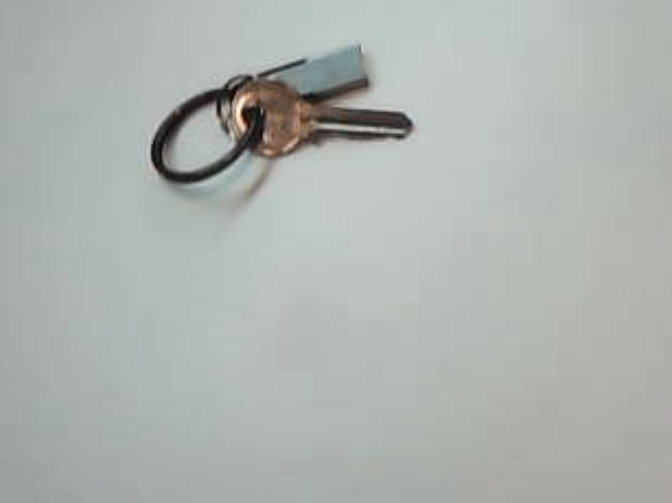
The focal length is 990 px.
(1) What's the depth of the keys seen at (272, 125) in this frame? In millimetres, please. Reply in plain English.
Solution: The estimated depth of the keys seen at (272, 125) from the camera is 290 millimetres.
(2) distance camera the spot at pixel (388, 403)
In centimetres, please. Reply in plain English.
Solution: Looking through the camera, the spot at pixel (388, 403) is about 26.1 centimetres away.
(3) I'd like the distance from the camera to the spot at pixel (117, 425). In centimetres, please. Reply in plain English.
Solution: In this image, the depth of the spot at pixel (117, 425) is roughly 28.2 centimetres.
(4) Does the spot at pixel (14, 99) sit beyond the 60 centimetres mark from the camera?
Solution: no
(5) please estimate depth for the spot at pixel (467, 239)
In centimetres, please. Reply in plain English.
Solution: Along the camera's viewing axis, the spot at pixel (467, 239) is 26.7 centimetres out.
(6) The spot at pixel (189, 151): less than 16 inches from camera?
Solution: yes
